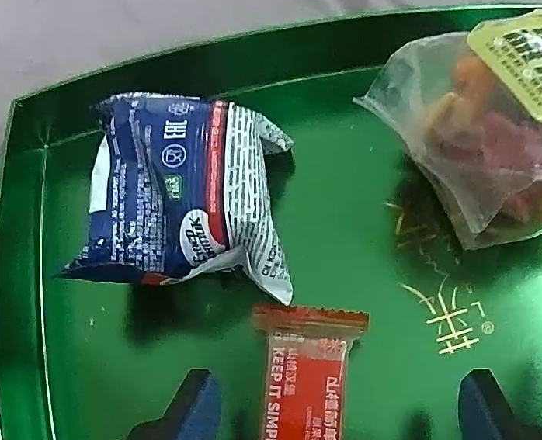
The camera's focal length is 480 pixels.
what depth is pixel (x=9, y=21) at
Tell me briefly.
The distance between the lens and pixel (x=9, y=21) is 24.7 centimetres.
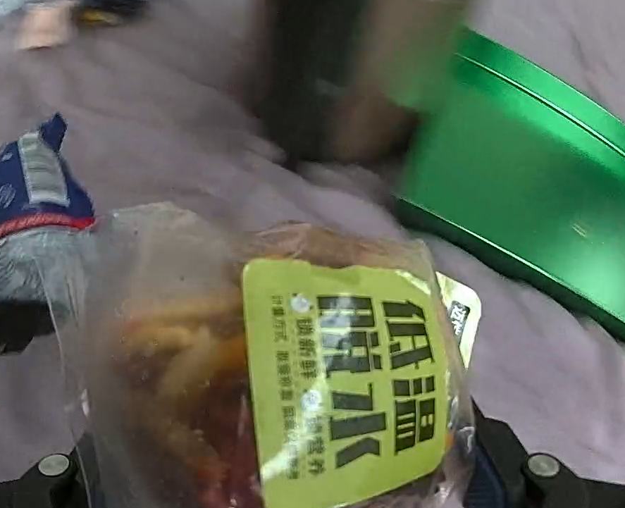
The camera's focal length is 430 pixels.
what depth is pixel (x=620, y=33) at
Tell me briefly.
The distance between the lens and pixel (x=620, y=33) is 46.4 centimetres.
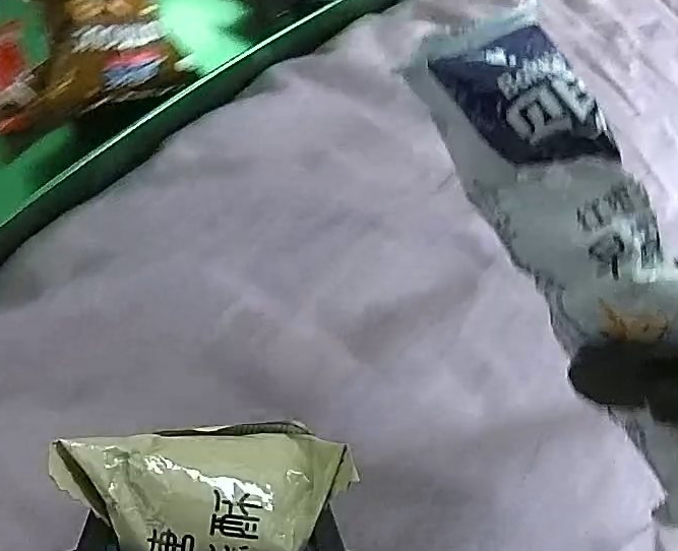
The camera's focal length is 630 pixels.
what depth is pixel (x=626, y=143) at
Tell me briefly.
The distance between the lens and pixel (x=626, y=143) is 32.1 centimetres.
